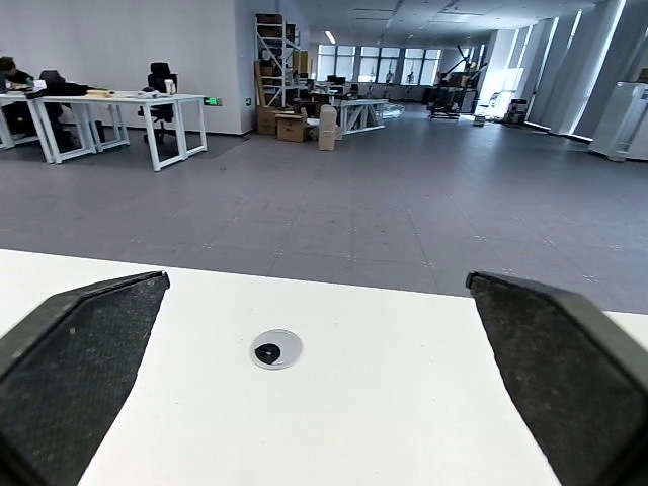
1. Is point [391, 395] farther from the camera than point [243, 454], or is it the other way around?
point [391, 395]
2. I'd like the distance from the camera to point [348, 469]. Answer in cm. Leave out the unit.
24
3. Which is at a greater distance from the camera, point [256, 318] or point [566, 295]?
point [256, 318]
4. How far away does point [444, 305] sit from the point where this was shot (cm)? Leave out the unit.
41
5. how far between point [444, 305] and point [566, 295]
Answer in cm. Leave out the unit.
36
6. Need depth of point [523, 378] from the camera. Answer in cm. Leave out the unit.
8
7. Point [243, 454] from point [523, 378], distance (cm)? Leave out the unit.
24
